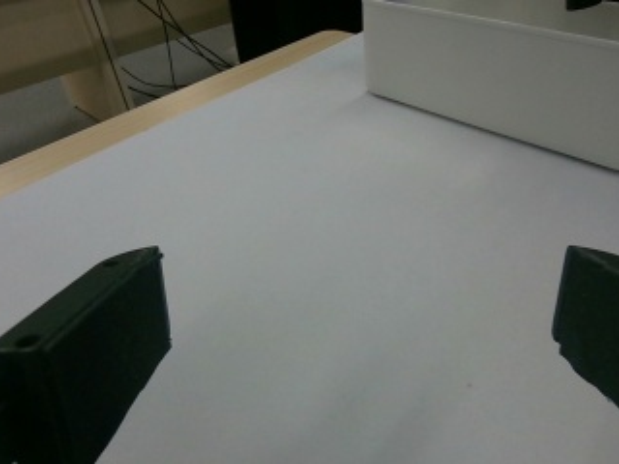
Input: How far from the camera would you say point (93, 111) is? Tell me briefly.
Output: Depth: 183.9 centimetres.
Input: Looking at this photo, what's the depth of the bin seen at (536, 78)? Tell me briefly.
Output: Estimated at 31.4 centimetres.
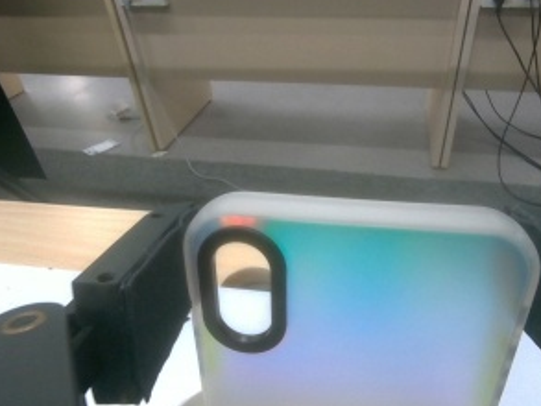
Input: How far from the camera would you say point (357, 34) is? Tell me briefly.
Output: Depth: 134.2 centimetres.
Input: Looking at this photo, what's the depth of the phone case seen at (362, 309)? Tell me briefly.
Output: Estimated at 7.2 centimetres.
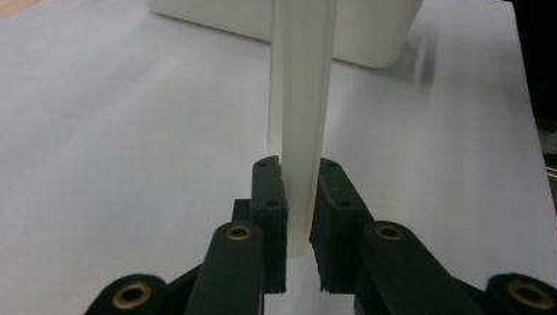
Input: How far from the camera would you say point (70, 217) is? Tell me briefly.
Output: Depth: 17.3 centimetres.
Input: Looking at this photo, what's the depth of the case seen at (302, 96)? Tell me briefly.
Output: Estimated at 7.3 centimetres.
